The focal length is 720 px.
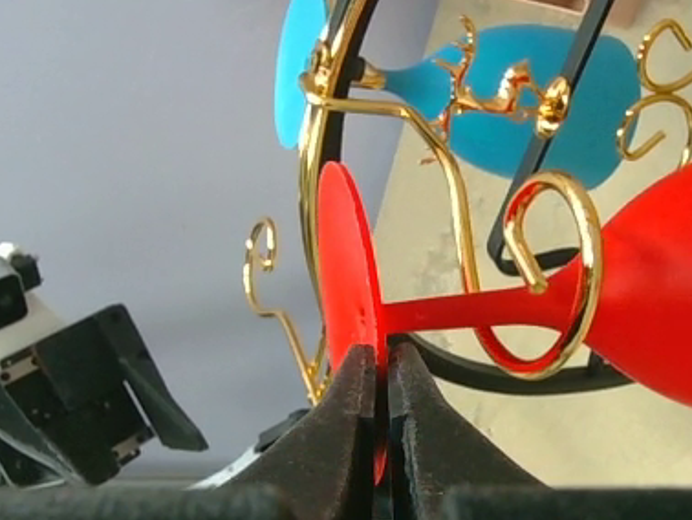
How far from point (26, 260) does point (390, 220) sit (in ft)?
1.567

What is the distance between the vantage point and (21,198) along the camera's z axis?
80.4cm

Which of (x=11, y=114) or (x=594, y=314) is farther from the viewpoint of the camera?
(x=11, y=114)

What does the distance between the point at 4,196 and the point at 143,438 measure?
436mm

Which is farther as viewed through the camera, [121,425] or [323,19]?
[121,425]

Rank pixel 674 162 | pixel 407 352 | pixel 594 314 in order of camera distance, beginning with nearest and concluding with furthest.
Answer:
1. pixel 407 352
2. pixel 594 314
3. pixel 674 162

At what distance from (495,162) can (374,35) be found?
1.709 ft

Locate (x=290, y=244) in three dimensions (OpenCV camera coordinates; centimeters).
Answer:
(-7.0, -1.9, 92.2)

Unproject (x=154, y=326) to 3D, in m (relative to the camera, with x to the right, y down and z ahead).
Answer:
(-0.239, 0.084, 0.916)

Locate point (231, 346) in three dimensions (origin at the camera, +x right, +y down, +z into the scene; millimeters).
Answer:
(-151, 116, 963)

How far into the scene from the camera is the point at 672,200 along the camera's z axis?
171 mm

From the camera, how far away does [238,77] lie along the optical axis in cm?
81.8

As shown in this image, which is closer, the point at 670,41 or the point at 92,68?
the point at 670,41

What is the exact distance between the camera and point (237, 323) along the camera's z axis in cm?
95.0

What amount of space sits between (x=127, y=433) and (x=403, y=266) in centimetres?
41.5

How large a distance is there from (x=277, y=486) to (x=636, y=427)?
445 millimetres

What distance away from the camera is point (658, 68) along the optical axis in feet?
1.584

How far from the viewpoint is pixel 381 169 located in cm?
90.2

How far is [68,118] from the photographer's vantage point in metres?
0.783

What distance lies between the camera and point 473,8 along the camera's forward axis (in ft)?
2.418

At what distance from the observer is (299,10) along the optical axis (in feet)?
1.077

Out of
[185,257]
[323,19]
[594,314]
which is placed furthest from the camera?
[185,257]

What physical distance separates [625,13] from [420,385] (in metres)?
0.479
